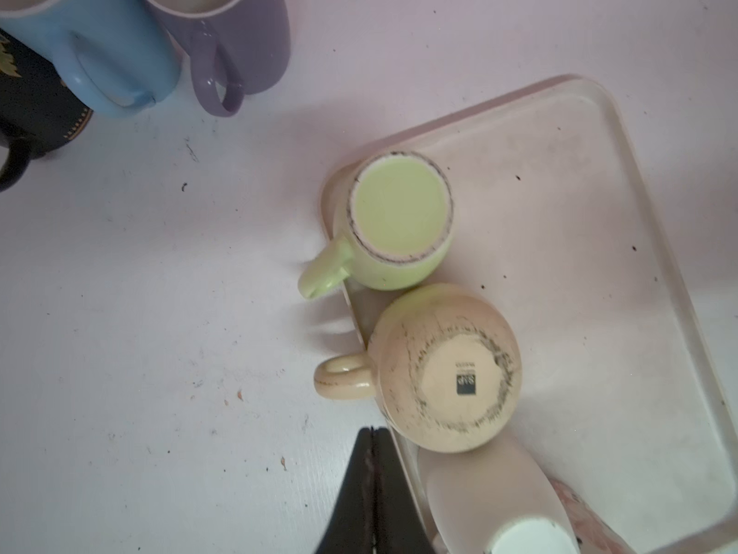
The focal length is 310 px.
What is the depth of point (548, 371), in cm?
26.4
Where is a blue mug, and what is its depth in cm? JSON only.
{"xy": [104, 41], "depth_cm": 19.3}
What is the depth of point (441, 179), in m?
0.16
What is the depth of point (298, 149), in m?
0.27
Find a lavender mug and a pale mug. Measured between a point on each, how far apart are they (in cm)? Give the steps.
Lavender mug: pixel (233, 35), depth ≈ 20.3 cm
Pale mug: pixel (439, 364), depth ≈ 17.2 cm
Difference across the image ≈ 23.2 cm
Depth difference = 20.3 − 17.2 = 3.1 cm
Straight-line distance = √(difference across the image² + depth difference²) = √(23.2² + 3.1²) = 23.4 cm
